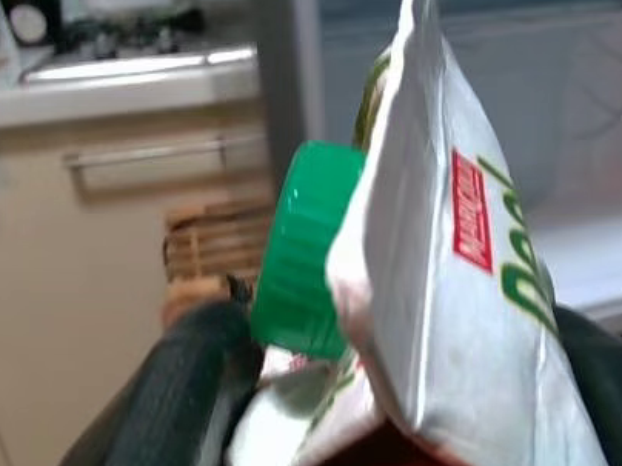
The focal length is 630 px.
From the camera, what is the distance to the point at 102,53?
81.1 centimetres

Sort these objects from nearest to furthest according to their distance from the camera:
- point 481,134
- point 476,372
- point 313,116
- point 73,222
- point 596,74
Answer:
point 476,372 < point 481,134 < point 313,116 < point 596,74 < point 73,222

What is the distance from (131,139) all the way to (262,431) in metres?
0.74

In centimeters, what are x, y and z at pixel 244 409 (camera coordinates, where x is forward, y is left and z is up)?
(7.6, 0.8, -2.2)

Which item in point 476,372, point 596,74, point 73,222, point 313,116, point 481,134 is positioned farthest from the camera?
point 73,222

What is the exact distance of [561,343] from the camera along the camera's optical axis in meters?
0.07

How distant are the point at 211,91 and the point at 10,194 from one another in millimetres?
273

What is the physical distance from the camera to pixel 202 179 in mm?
803

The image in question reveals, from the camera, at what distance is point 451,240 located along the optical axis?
6.7cm

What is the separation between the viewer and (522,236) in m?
0.08

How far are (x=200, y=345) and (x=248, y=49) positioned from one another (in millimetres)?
297

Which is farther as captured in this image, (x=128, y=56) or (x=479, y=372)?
(x=128, y=56)

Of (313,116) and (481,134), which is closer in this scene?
(481,134)

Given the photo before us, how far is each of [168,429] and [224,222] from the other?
2.363ft

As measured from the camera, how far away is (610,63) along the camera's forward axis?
576mm

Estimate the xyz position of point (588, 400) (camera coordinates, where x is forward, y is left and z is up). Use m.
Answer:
(0.067, -0.030, -0.018)

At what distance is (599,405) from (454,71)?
0.165 feet

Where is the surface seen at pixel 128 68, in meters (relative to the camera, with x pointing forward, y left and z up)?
(0.772, 0.220, 0.198)

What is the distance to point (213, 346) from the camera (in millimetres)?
74

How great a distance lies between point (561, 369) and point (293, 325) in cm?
3.2

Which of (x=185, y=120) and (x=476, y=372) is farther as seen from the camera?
(x=185, y=120)

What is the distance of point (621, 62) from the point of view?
1.867 feet

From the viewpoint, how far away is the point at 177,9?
101.1cm
